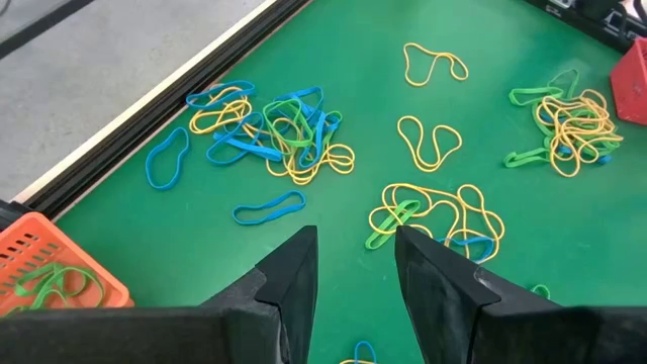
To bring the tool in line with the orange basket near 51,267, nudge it left.
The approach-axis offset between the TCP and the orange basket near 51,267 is 14.9 cm.
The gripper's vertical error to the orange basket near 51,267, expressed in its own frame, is 11.3 cm down.
